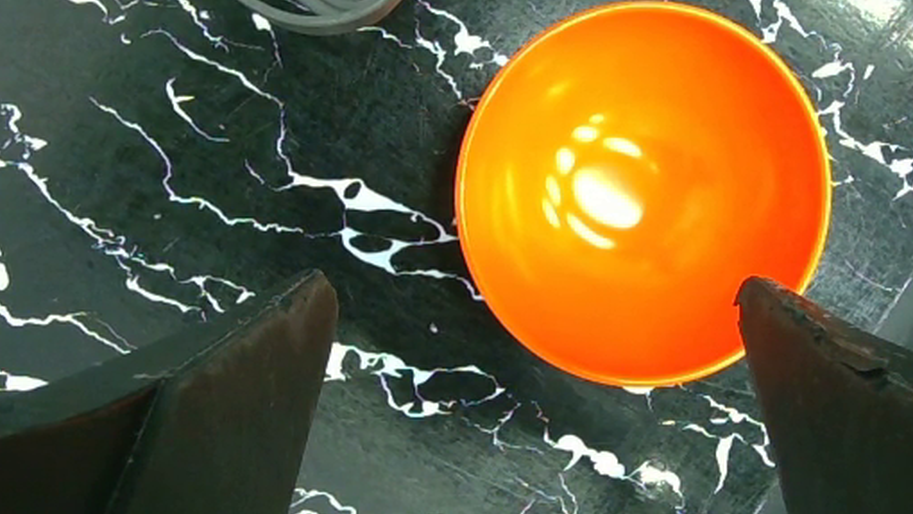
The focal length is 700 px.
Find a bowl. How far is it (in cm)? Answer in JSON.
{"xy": [641, 192], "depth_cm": 23.6}
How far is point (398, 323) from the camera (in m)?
0.250
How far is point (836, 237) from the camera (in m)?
0.273
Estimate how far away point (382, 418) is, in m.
0.251
